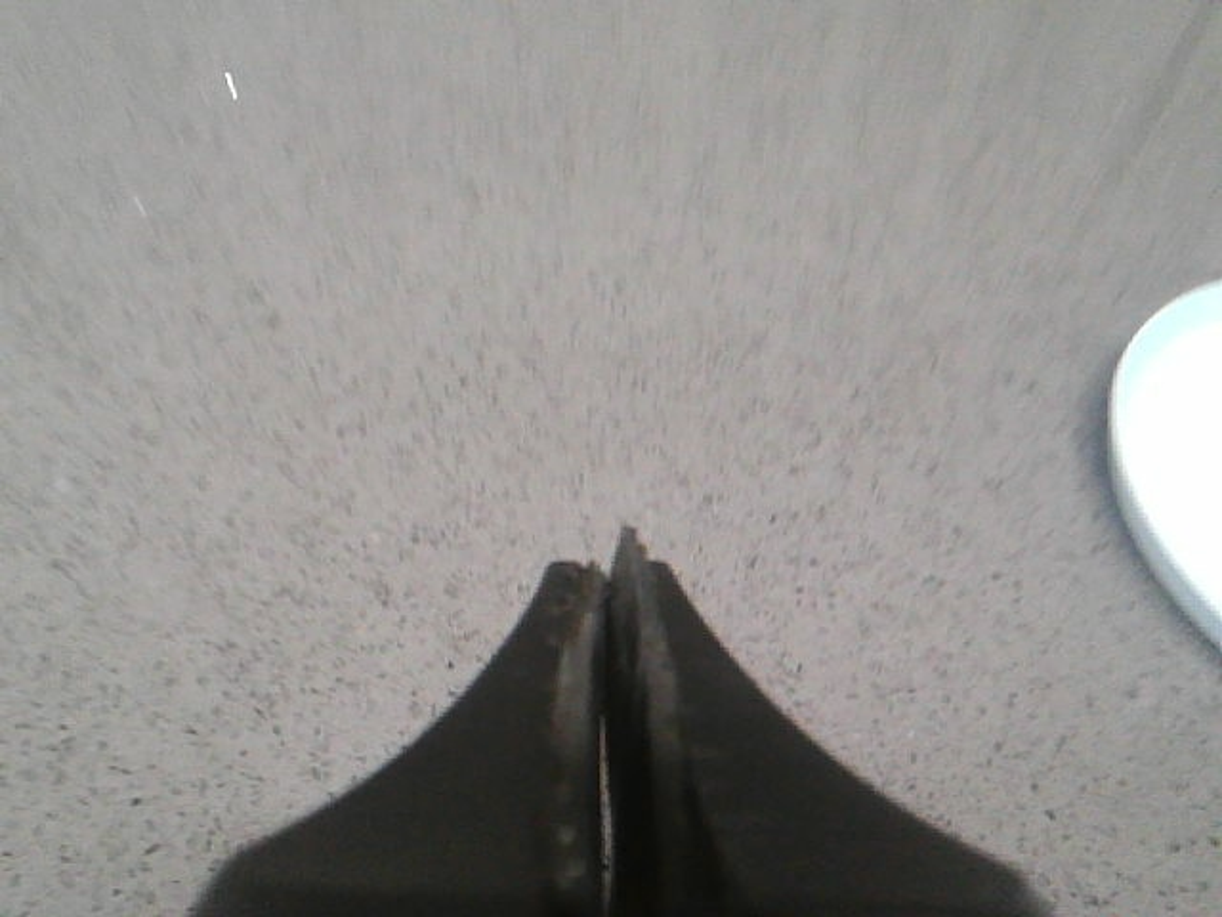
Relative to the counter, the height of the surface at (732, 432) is 0in.
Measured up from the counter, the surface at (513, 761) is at 7in.
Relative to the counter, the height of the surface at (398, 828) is 7in.
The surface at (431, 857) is 7in above the counter.
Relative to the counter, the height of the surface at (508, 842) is 7in.
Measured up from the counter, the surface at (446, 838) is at 7in.
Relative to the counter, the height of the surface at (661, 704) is 7in.
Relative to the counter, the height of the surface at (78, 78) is 0in.
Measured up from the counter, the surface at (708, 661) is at 6in.
